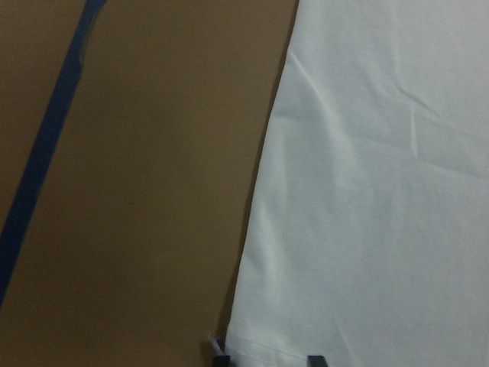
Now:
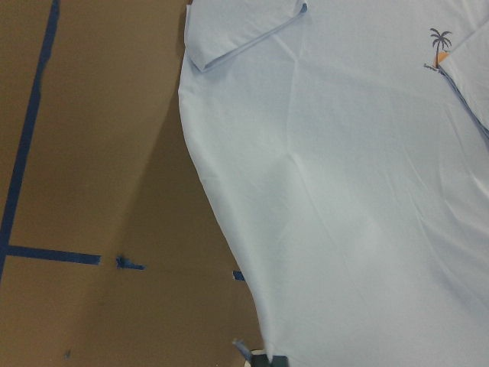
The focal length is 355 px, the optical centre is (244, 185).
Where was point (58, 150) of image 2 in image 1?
[101, 174]
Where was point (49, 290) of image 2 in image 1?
out of view
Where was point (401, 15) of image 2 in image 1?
out of view
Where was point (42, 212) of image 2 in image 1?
[54, 311]
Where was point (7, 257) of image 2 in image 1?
out of view
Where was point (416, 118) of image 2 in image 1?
out of view
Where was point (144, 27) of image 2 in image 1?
out of view
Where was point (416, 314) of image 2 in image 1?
out of view
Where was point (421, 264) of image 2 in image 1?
out of view
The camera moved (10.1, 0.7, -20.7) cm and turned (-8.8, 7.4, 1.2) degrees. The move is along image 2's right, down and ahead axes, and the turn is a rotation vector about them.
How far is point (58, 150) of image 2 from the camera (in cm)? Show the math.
Same point in image 1: (101, 174)
Lens distortion: small
With the camera's turn undone = (101, 174) rotated by (8.8, -7.4, -1.2) degrees = (41, 120)
Shift in y = 120 - 150 = -30 px
Pixels from centre = 120 - 185 = -65 px
Depth = (focal length * move down - pixels from centre * move ahead) / shift = (355 * 0.7 - (-65) * (-20.7)) / (-30) = (248.5 - 1345.5) / (-30) = -1097 / (-30) = 36.6 cm
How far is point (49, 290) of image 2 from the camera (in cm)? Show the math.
Same point in image 1: out of view, so can't triangulate
Depth by eye: about 35.7 cm
